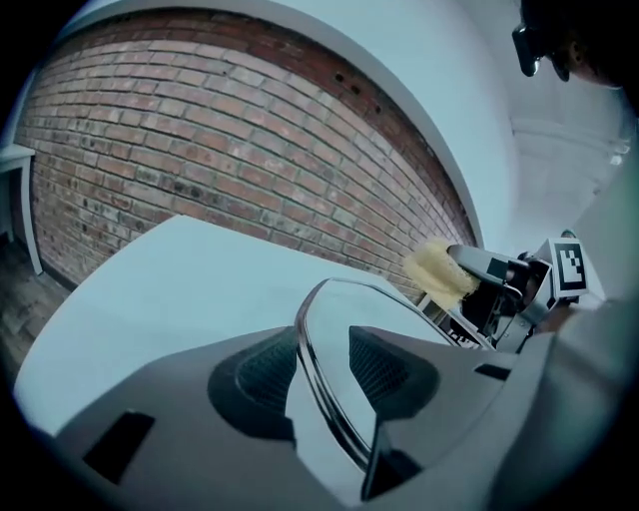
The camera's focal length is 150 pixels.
For the pale tuft at (438, 267) versus pixel (420, 172), the deeper object is pixel (420, 172).
Seen from the camera, pixel (323, 252) lies at a depth of 25.0 inches.
In the depth comparison of pixel (245, 208) and pixel (386, 252), the closer one is pixel (245, 208).
The camera sees pixel (238, 288) at a depth of 8.6 inches.
